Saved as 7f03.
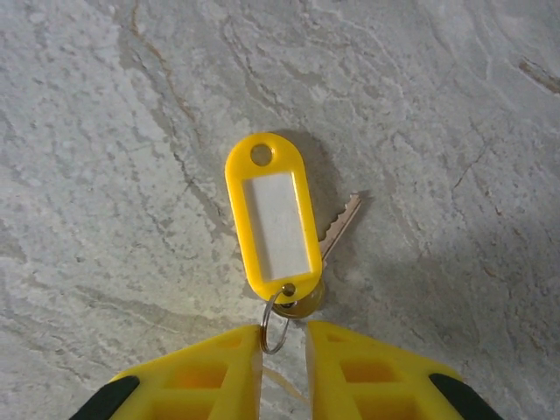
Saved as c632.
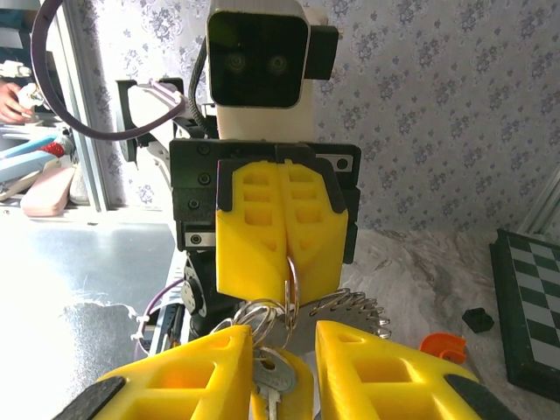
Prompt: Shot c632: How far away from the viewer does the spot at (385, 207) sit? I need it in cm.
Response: Somewhere near 79.4 cm.

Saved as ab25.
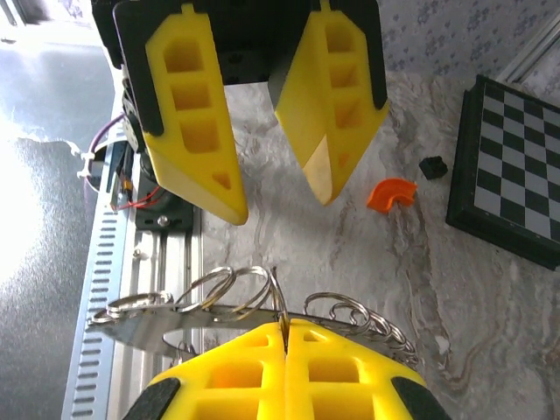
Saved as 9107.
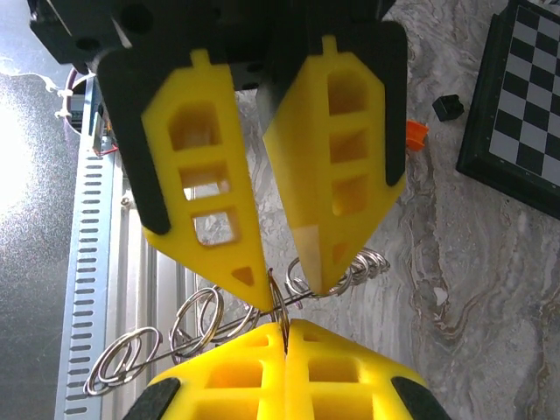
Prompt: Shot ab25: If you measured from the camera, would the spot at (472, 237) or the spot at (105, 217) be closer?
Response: Pretty sure it's the spot at (105, 217).

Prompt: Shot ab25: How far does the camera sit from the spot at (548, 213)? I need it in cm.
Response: It's 51.5 cm away.

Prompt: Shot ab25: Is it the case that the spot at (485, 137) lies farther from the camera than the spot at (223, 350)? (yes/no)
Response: Yes.

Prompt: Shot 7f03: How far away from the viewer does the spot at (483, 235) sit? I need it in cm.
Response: It's roughly 11.3 cm from the lens.

